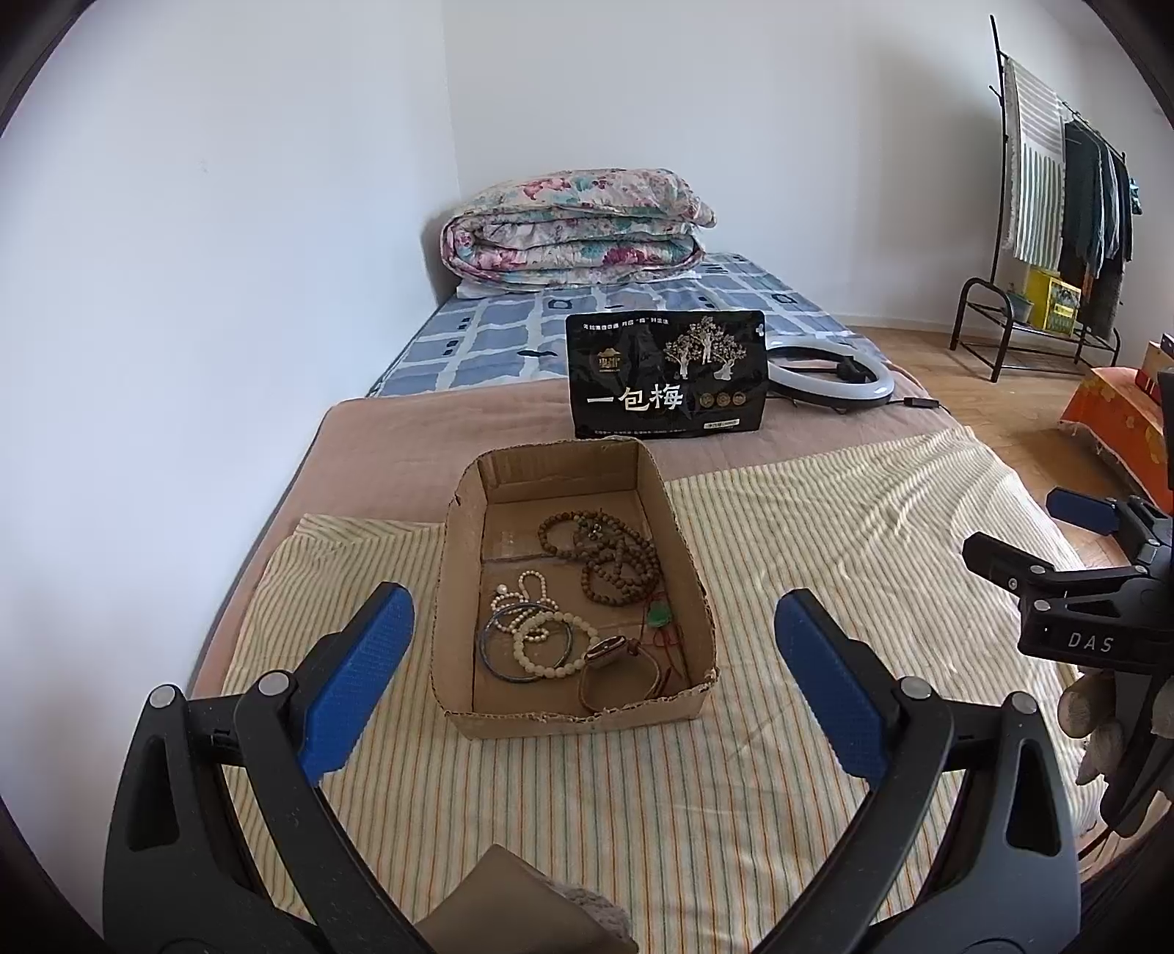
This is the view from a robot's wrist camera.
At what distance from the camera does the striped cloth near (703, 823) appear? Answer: Relative to the camera, the striped cloth near (703, 823) sits at a depth of 8.2 in.
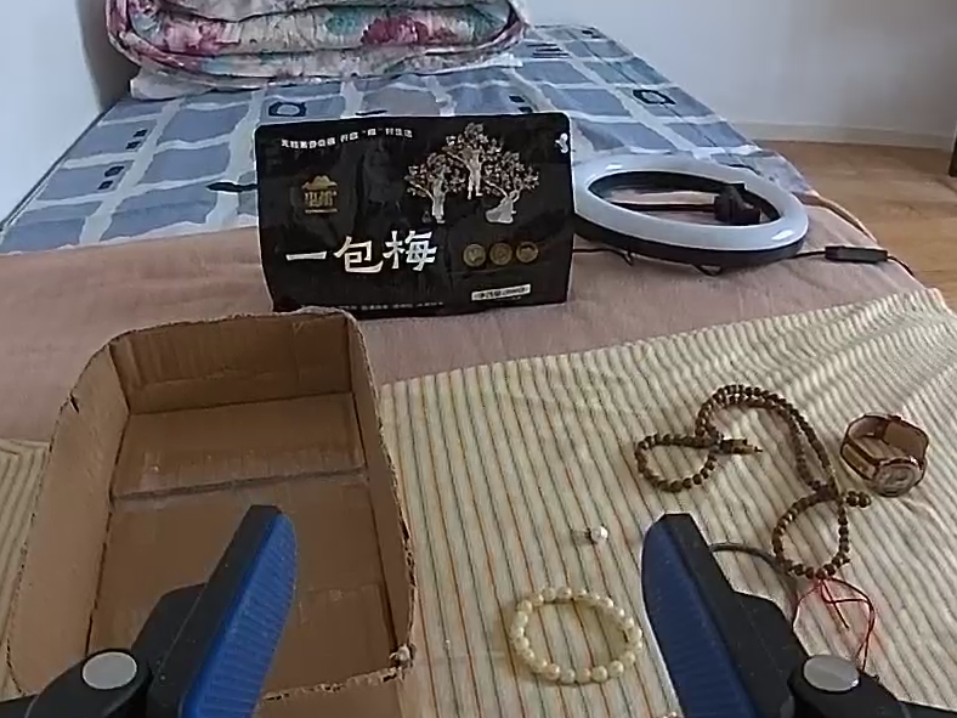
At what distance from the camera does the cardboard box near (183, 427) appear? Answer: Relative to the camera, the cardboard box near (183, 427) sits at a depth of 18.0 in.
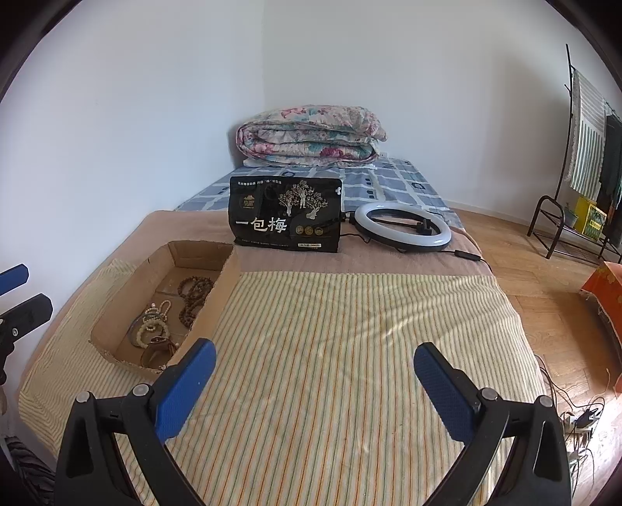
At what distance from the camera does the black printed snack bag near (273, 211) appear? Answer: Relative to the camera, the black printed snack bag near (273, 211) sits at a depth of 18.7 in.
